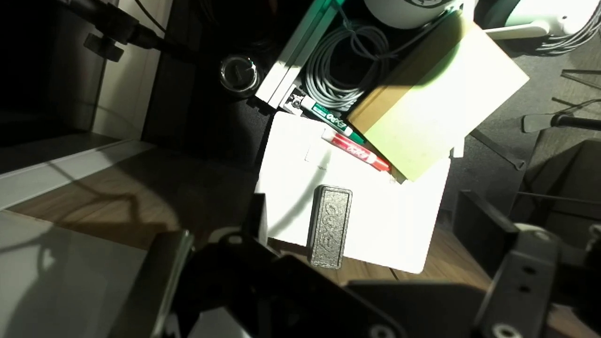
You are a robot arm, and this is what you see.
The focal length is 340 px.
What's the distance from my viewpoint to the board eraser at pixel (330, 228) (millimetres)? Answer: approximately 553 millimetres
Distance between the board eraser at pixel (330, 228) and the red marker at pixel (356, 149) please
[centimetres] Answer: approximately 13.4 centimetres
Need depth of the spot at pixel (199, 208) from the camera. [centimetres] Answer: approximately 100.6 centimetres
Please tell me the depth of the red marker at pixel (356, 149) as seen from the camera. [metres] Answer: approximately 0.560 metres
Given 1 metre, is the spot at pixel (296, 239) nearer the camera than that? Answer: yes
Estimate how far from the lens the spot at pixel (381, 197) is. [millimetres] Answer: approximately 566 millimetres
